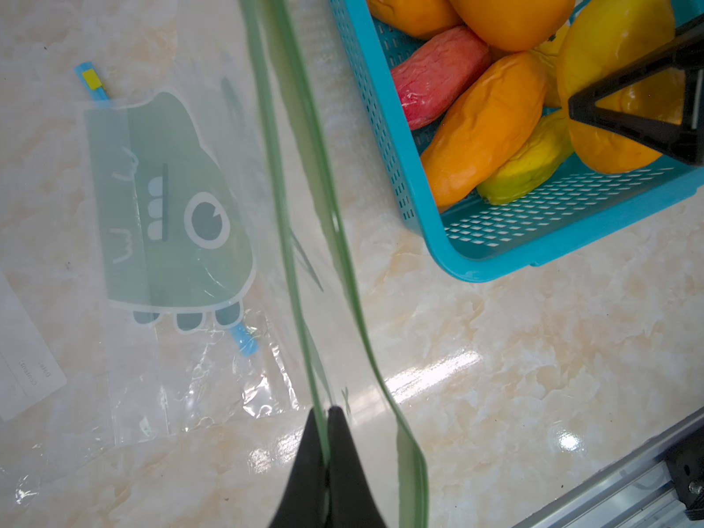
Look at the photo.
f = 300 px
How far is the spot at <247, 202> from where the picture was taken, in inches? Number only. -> 9.9
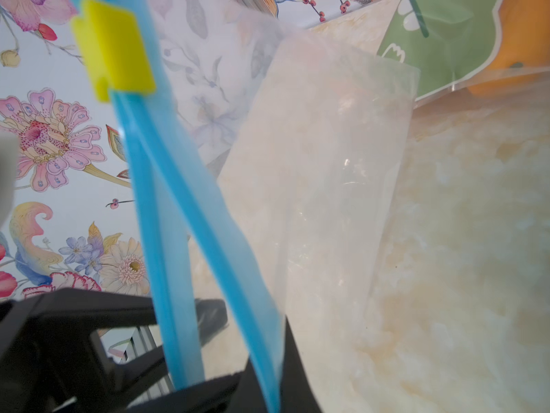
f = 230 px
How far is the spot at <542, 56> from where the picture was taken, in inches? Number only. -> 6.1
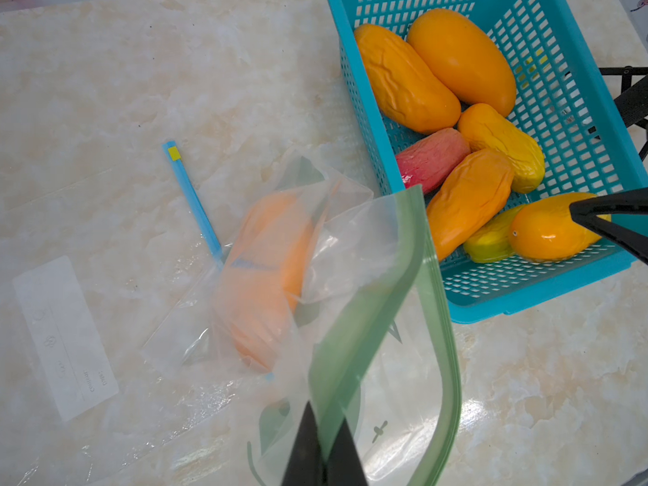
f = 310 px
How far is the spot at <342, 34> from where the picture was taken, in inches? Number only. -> 10.9
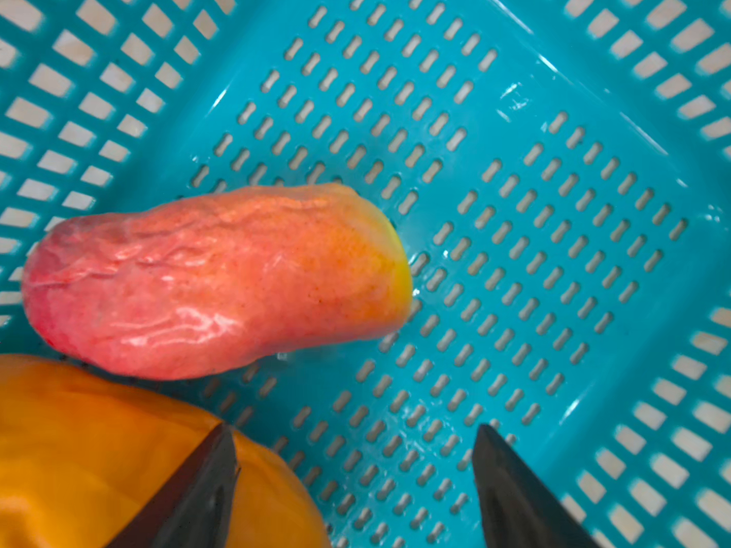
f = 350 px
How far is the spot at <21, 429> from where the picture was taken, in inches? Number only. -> 3.3
